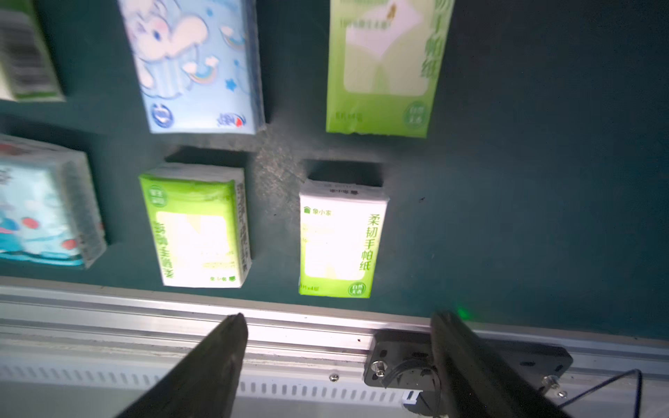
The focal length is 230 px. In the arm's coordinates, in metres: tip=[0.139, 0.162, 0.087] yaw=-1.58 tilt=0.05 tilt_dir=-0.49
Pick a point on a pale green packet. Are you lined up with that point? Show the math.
Pale green packet: at (342, 211)
Going straight down, the gripper lands at: (334, 244)
Error right in the image ≈ 0.005 m
Error up in the image ≈ 0.022 m
Image right, in the arm's axes = (cos(yaw), sin(yaw)) = (cos(-1.58), sin(-1.58)) = (-0.009, -1.000)
Image up, in the arm's axes = (-sin(yaw), cos(yaw)) = (1.000, -0.009)
Move = error right × image right + error up × image up = 0.005 × (-0.009, -1.000) + 0.022 × (1.000, -0.009) = (0.022, -0.005) m
Goal = tip + move = (0.139, 0.162) + (0.022, -0.005) = (0.161, 0.157) m
Length of the move = √(0.022² + (-0.005)²) = 0.023 m
Lined up (within 0.02 m)? 0.023 ≥ 0.02, so no
